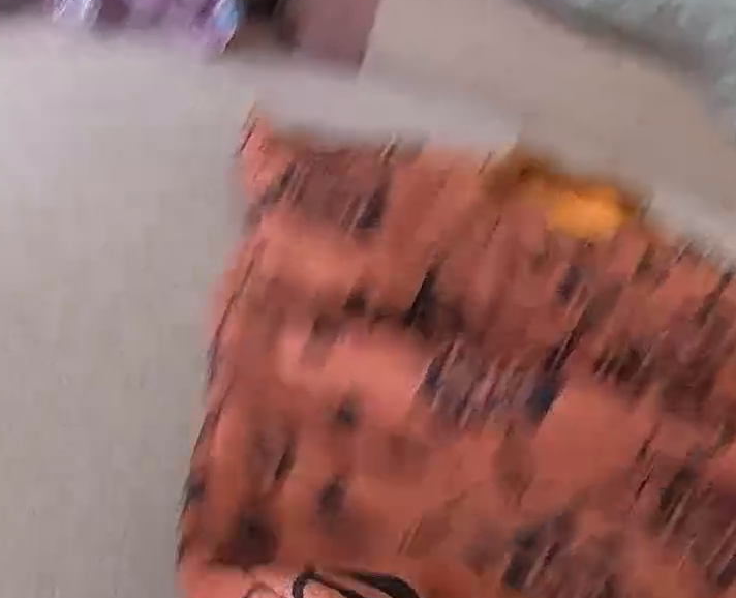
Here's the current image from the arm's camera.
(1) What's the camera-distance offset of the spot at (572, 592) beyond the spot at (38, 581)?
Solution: 0.049 m
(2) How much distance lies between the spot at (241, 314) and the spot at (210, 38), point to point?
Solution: 0.375 m
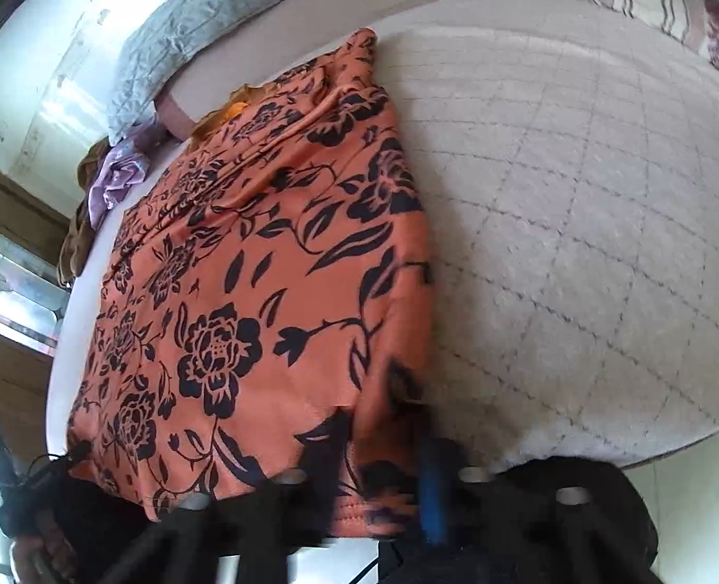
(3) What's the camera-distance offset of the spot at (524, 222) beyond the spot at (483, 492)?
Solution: 0.056 m
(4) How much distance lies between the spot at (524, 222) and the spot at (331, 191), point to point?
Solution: 0.109 m
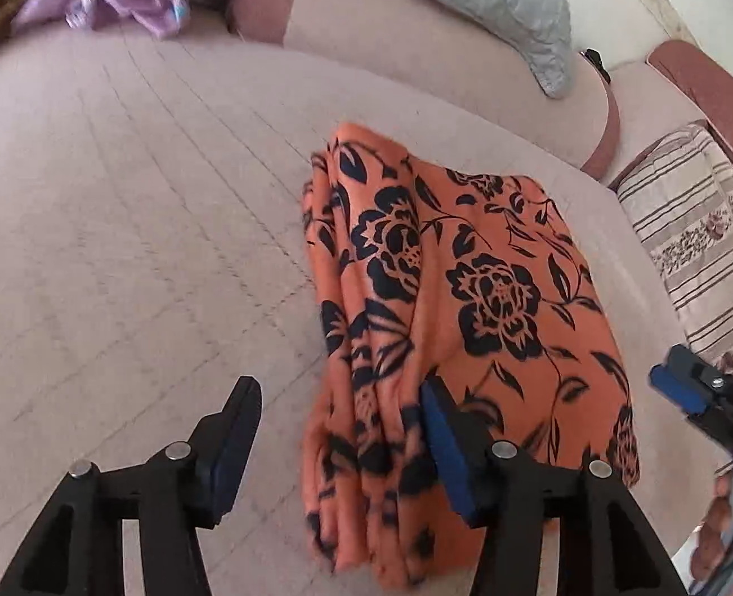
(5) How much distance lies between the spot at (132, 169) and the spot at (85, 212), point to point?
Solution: 0.044 m
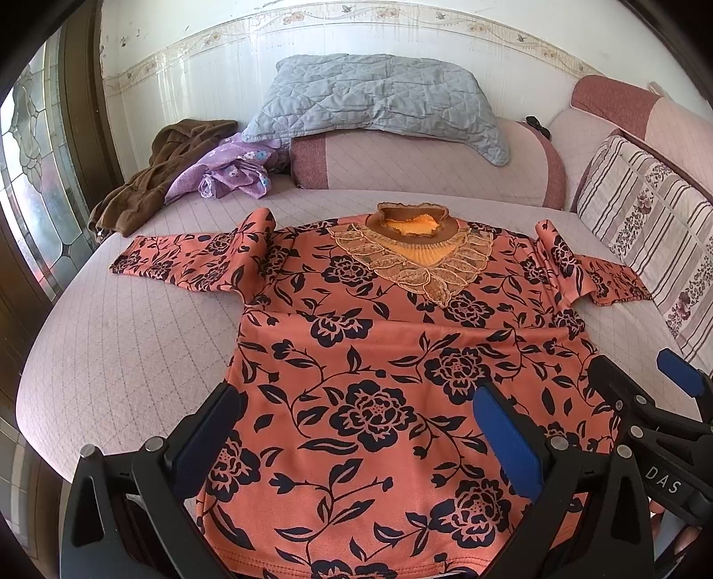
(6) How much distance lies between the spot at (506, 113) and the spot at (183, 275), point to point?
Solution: 1.062 m
